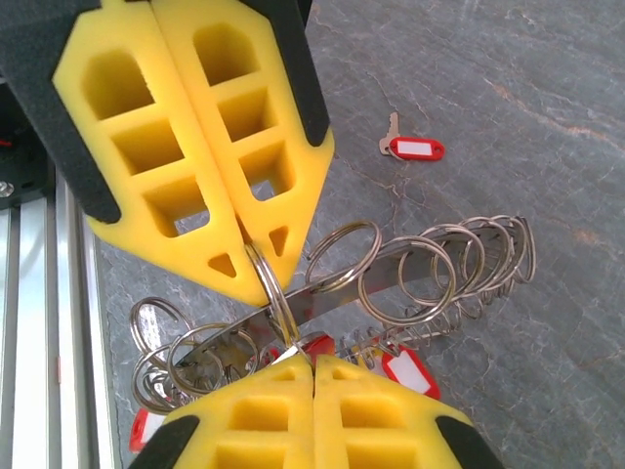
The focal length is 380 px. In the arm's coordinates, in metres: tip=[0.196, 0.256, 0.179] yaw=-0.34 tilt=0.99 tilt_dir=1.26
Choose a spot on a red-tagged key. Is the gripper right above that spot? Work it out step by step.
Red-tagged key: pixel (408, 149)
Going straight down, the gripper lands at: (329, 425)
Error right in the image ≈ 0.074 m
Error up in the image ≈ 0.216 m
Image right, in the arm's axes = (cos(yaw), sin(yaw)) = (cos(-0.34), sin(-0.34)) = (0.943, -0.333)
Image up, in the arm's axes = (-sin(yaw), cos(yaw)) = (0.333, 0.943)
Move = error right × image right + error up × image up = 0.074 × (0.943, -0.333) + 0.216 × (0.333, 0.943) = (0.142, 0.179) m
Target = tip + move = (0.196, 0.256) + (0.142, 0.179) = (0.338, 0.435) m
Length of the move = √(0.142² + 0.179²) = 0.228 m
Lined up (within 0.02 m)? 0.228 ≥ 0.02, so no
